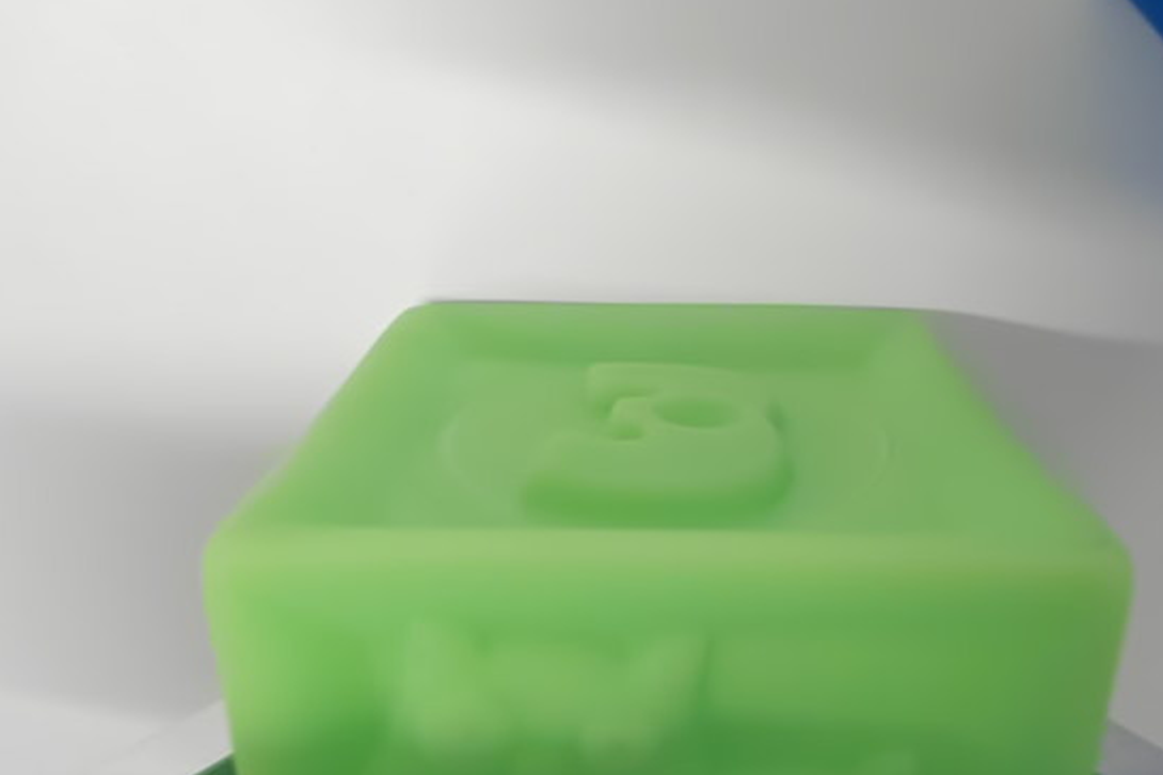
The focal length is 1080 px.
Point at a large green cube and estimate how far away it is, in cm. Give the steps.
Position in the image: (604, 583)
Edge pixels: (208, 582), (1127, 582)
Apparent span = 1127 - 208 = 919 px
Physical span ≈ 5.9 cm
Distance from the camera = focal length · physical span / apparent span = 1080 · 5.9 / 919 = 6.9 cm
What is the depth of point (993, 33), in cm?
10.6
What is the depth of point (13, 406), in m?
0.118
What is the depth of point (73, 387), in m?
0.117
